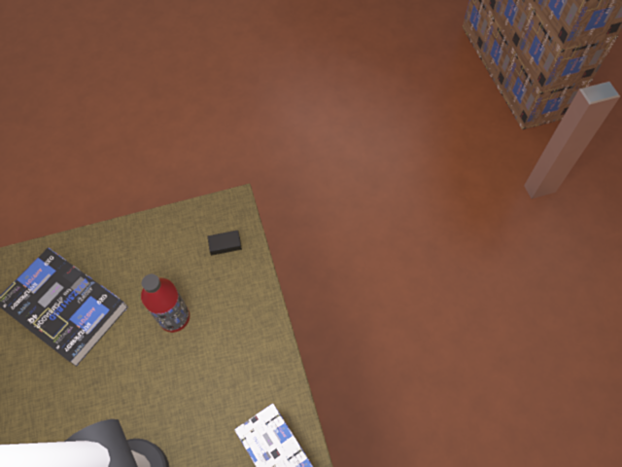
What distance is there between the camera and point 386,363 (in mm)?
1794

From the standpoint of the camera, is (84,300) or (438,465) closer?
(84,300)

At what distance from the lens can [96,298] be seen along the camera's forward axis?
113.2 centimetres

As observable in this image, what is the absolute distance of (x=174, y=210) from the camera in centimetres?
125.7

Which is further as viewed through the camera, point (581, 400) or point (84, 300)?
point (581, 400)

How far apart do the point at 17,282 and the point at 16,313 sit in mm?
67

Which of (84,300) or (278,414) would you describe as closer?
(278,414)

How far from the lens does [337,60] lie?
7.825 feet

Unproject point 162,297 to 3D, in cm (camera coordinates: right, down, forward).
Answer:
(-25.9, 11.1, 100.7)

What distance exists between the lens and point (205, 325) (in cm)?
113.4

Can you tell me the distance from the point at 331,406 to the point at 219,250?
77.3 cm

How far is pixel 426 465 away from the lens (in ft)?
5.427

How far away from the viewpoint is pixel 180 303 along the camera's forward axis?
106.4 cm

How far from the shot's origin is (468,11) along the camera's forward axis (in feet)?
7.739

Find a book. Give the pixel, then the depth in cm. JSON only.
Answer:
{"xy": [61, 305], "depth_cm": 112.6}

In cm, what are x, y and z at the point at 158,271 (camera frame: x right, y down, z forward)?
(-31.4, 7.9, 118.9)

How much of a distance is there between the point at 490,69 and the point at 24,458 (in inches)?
84.88

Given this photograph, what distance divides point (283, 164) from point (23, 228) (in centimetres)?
95.2
